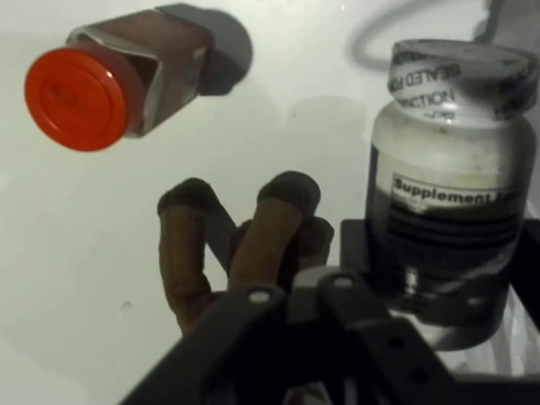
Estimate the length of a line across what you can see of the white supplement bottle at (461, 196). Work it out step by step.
Real span ≈ 4.3 cm
Endpoints: (369, 181), (524, 207)
Span in the image = √((524 - 369)² + (207 - 181)²) = 157 px
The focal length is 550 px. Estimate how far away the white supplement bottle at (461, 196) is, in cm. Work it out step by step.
Distance from the camera = focal length · real span / span in the image = 550 · 4.3 / 157 = 15.1 cm
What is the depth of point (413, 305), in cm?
15.5
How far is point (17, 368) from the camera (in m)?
0.44
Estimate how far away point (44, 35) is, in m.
0.32
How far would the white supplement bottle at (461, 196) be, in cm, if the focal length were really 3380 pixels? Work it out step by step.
Distance from the camera = focal length · real span / span in the image = 3380 · 4.3 / 157 = 92.6 cm
